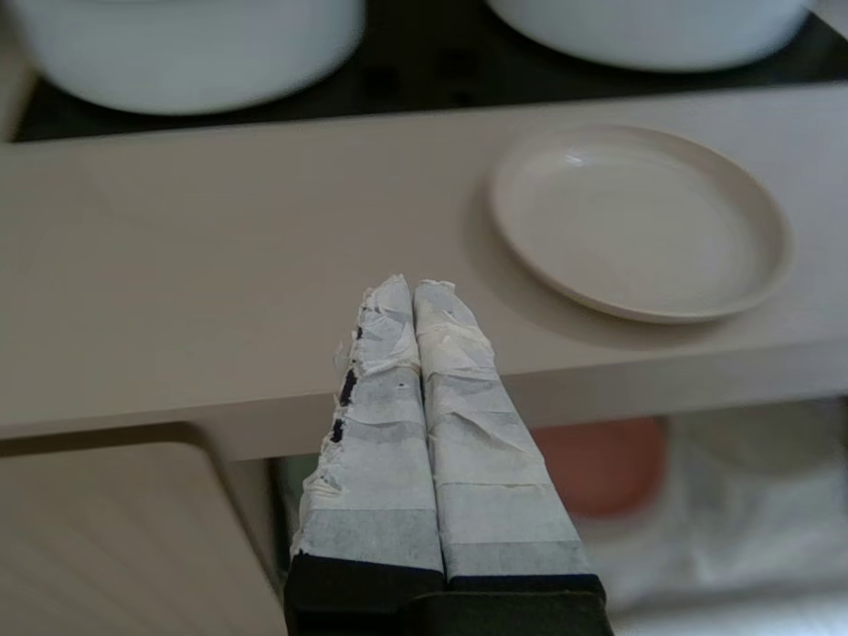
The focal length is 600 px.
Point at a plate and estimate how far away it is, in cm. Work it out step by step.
Location: (641, 222)
Edges: (488, 187), (789, 262)
Apparent size = sqrt((789 - 488)^2 + (262 - 187)^2) = 310 px
Real size ≈ 20.1 cm
Depth = focal length * real size / apparent size = 600 * 20.1 / 310 = 38.9 cm
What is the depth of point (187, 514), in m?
0.42
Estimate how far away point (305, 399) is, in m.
0.34
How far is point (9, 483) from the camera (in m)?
0.35
